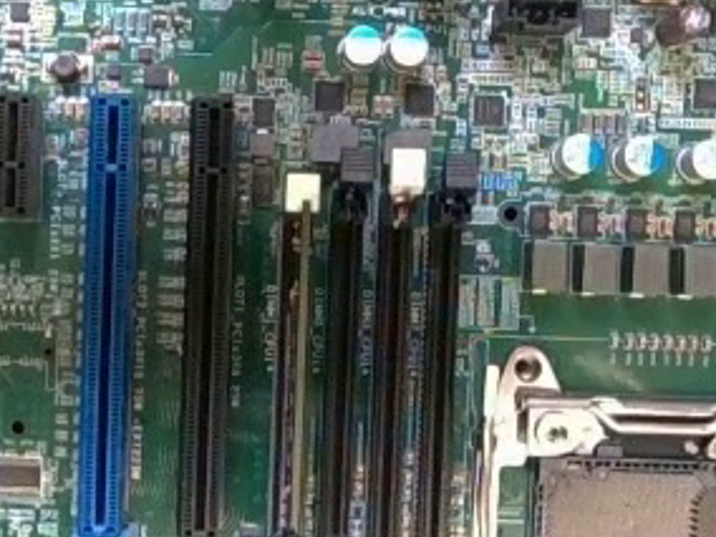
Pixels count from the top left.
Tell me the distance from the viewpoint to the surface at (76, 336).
approx. 205 millimetres
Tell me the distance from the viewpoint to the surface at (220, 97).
approx. 209 millimetres
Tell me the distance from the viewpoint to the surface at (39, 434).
approx. 204 millimetres
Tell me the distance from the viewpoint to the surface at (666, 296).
approx. 219 millimetres
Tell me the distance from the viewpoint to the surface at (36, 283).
approx. 204 millimetres
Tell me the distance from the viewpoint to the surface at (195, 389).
approx. 198 millimetres
